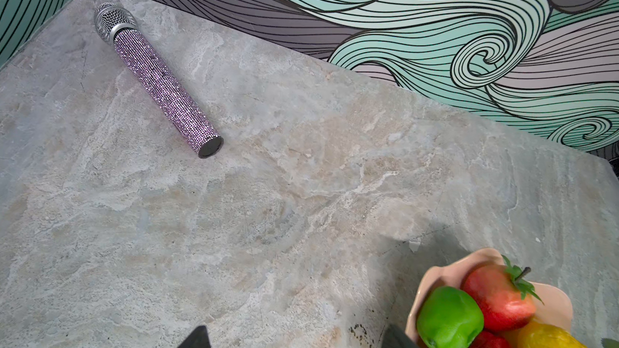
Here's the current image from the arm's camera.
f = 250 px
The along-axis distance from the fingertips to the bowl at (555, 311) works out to 126 millimeters.
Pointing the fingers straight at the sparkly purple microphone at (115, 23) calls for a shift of 226 millimeters to the left and 130 millimeters up.
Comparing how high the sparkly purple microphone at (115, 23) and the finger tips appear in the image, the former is higher.
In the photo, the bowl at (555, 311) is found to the right of the gripper.
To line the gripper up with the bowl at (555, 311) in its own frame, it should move 295 millimeters to the right and 147 millimeters down.
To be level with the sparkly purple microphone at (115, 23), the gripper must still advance 314 millimeters.
